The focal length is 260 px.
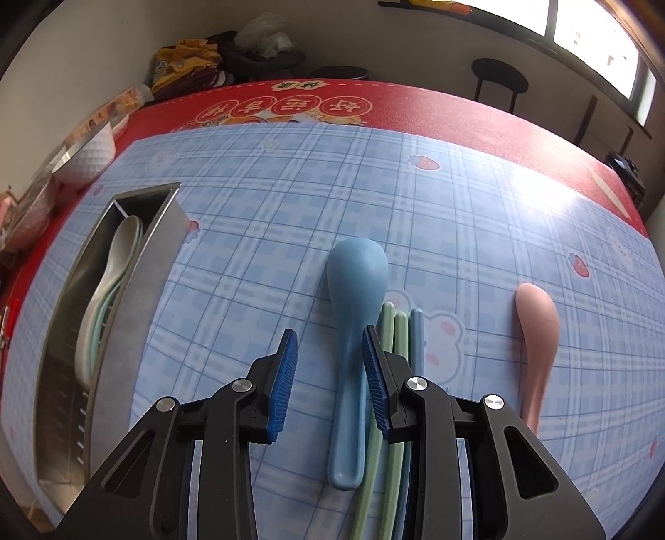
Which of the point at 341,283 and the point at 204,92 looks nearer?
the point at 341,283

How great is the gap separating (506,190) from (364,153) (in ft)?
0.48

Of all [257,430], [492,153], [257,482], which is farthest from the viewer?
[492,153]

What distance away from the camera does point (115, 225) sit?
176 mm

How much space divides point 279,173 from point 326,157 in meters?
0.05

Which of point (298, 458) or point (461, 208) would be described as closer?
point (298, 458)

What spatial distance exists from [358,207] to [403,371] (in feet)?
0.44

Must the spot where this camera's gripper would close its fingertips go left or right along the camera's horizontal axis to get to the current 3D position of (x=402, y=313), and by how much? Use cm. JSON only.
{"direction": "right", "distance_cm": 4.0}

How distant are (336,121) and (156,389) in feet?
1.04

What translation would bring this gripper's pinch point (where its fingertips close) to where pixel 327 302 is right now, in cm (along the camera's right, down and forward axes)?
(-0.1, -2.1, 2.1)

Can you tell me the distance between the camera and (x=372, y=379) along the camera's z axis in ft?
0.30

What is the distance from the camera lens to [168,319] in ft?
0.49

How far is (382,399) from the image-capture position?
0.07 meters

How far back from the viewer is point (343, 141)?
9.46 inches

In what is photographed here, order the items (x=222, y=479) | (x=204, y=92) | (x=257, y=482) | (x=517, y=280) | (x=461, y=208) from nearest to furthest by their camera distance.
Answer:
(x=222, y=479) < (x=257, y=482) < (x=517, y=280) < (x=461, y=208) < (x=204, y=92)

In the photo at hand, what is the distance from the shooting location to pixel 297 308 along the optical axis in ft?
0.49

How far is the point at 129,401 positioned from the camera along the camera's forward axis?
0.12m

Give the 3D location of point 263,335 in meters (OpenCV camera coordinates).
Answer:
(-0.037, 0.034, 0.142)

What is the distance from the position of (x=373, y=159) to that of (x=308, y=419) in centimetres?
21.7

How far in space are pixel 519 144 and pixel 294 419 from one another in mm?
403

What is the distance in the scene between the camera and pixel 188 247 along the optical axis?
0.594 feet

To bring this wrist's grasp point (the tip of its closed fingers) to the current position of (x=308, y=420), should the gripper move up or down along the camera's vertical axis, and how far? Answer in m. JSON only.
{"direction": "down", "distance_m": 0.038}

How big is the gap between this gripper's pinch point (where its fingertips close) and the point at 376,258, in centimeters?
5.6

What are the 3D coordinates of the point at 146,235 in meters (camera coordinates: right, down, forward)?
(-0.120, -0.027, 0.137)

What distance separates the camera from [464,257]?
0.16 meters

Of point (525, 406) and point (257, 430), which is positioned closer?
point (257, 430)

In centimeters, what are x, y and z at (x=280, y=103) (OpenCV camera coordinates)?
(-7.1, -25.5, 31.4)
